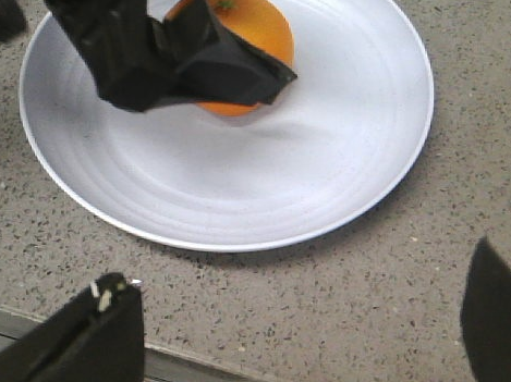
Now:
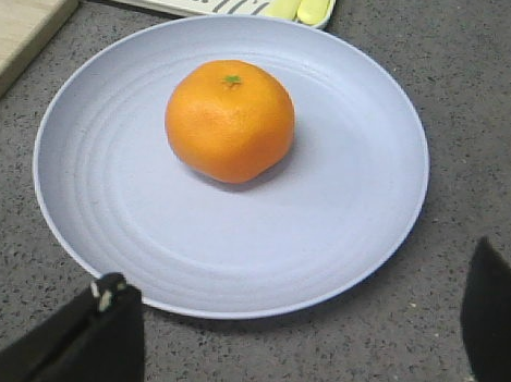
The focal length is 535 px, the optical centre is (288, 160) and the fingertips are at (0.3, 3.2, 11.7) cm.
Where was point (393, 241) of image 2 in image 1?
[394, 177]
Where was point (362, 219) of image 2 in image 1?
[363, 154]
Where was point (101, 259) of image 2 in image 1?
[94, 193]
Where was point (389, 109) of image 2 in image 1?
[394, 41]
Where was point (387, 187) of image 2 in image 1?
[389, 122]
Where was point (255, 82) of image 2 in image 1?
[251, 7]
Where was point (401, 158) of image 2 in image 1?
[405, 92]
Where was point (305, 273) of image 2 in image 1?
[304, 207]
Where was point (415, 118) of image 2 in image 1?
[421, 50]
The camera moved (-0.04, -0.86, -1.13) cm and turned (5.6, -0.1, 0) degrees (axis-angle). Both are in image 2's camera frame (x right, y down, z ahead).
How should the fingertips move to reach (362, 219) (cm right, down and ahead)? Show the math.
Match in image 1: (363, 154)
Lens distortion: small
Without the rotation = (363, 154) rotated by (-5.6, 0.1, 0) degrees = (364, 206)
Parallax in y = 206 − 219 = -13 px
Pixels from centre = 206 − 160 = 46 px
Depth = (focal length × move down − pixels from centre × move ahead) ÷ parallax = (535 × (-0.86) − 46 × (-1.13)) ÷ (-13) = (-460.1 − (-51.98)) ÷ (-13) = -408.12 ÷ (-13) = 31.4 cm
Right of the camera = (x − centre x) × depth ÷ focal length = (362 − 288) × 31.4 ÷ 535 = 4.3 cm
Down from the camera = (y − centre y) × depth ÷ focal length = (219 − 160) × 31.4 ÷ 535 = 3.5 cm
Offset = (right, down, depth) − fingertips = (4.3, 3.5, 31.4) − (0.3, 3.2, 11.7) = (4.0, 0.3, 19.7) cm
Between the fingers? no
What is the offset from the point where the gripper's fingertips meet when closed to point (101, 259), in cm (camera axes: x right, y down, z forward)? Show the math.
Match in image 1: (94, 193)
Lens distortion: small
Without the rotation = (94, 193) rotated by (-5.6, 0.1, 0) degrees = (93, 246)
Parallax in y = 246 − 259 = -13 px
Pixels from centre = 246 − 160 = 86 px
Depth = (focal length × move down − pixels from centre × move ahead) ÷ parallax = (535 × (-0.86) − 86 × (-1.13)) ÷ (-13) = (-460.1 − (-97.18)) ÷ (-13) = -362.92 ÷ (-13) = 27.9 cm
Right of the camera = (x − centre x) × depth ÷ focal length = (101 − 288) × 27.9 ÷ 535 = -9.8 cm
Down from the camera = (y − centre y) × depth ÷ focal length = (259 − 160) × 27.9 ÷ 535 = 5.2 cm
Offset = (right, down, depth) − fingertips = (-9.8, 5.2, 27.9) − (0.3, 3.2, 11.7) = (-10.1, 2.0, 16.2) cm
Between the fingers? no
